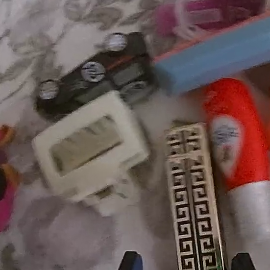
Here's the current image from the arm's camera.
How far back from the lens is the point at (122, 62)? 157 millimeters
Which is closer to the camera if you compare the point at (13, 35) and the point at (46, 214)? The point at (46, 214)
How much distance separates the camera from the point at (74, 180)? 142 millimeters
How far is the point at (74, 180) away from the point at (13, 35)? 192 millimeters
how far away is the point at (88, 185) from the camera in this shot 138 millimeters
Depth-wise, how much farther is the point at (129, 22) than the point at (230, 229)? 81 millimeters
